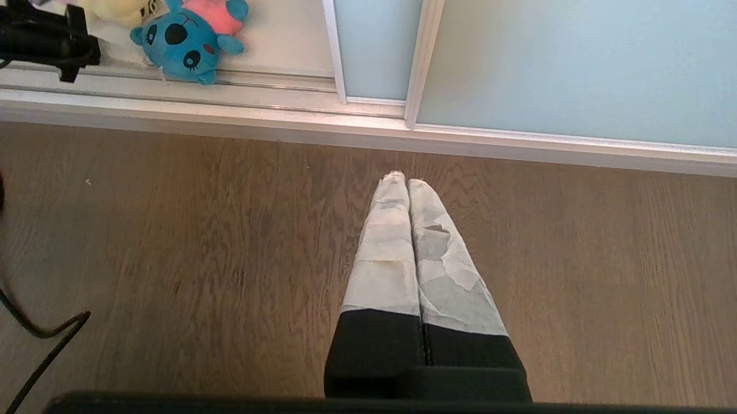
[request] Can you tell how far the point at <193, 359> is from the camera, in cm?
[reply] 58.4 cm.
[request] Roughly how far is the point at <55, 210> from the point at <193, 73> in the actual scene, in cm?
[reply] 35.4 cm.
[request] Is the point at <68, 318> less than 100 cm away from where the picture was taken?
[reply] Yes.
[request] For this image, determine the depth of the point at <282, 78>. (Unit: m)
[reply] 0.631 m.
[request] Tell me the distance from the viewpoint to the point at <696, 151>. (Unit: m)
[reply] 0.592 m.
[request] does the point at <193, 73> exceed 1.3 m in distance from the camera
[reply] No.
